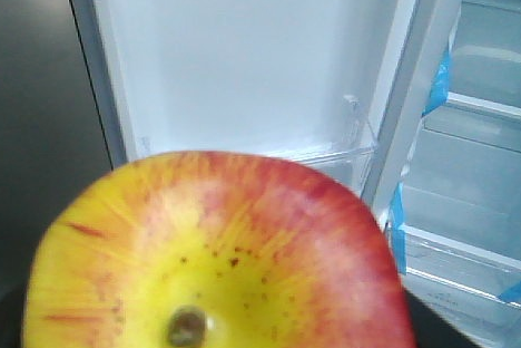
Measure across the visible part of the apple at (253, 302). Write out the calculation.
Real span ≈ 6.0 cm
Opposite edges: (27, 302), (404, 302)
Apparent span = 404 - 27 = 377 px
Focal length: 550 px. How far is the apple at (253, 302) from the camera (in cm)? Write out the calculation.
Depth = focal length × real span / apparent span = 550 × 6.0 / 377 = 8.8 cm
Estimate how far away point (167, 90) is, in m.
0.625
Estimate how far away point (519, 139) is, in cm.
125.4
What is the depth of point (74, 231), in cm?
9.2
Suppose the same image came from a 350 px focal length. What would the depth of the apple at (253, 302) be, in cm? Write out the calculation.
Depth = focal length × real span / apparent span = 350 × 6.0 / 377 = 5.6 cm
